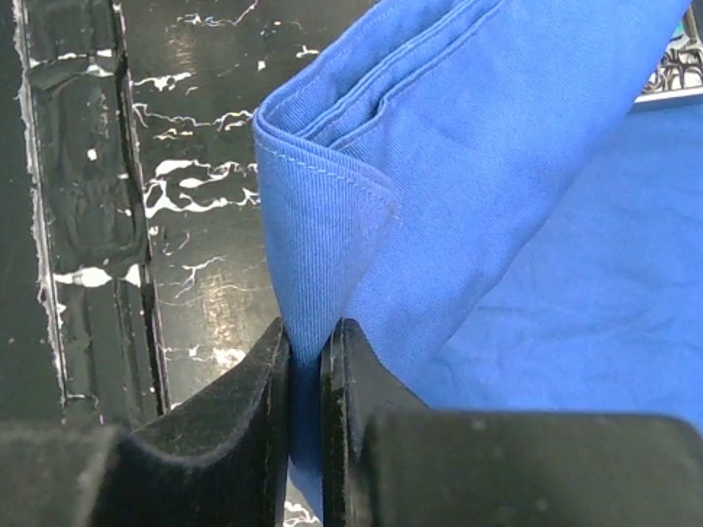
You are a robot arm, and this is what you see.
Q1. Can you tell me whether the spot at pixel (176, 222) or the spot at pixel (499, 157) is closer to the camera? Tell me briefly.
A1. Pretty sure it's the spot at pixel (499, 157).

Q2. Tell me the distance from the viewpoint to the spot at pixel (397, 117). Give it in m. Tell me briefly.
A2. I'd estimate 0.165 meters.

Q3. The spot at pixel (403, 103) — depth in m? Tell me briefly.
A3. I'd estimate 0.166 meters.

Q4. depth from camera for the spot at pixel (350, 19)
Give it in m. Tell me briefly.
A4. The spot at pixel (350, 19) sits about 0.412 meters away.

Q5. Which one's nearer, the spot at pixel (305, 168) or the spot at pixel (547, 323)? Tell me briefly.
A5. It looks like the spot at pixel (305, 168) is nearer.

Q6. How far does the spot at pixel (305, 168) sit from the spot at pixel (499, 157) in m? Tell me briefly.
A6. roughly 0.114 meters

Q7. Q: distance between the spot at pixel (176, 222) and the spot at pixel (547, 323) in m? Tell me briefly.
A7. My estimate is 0.265 meters.

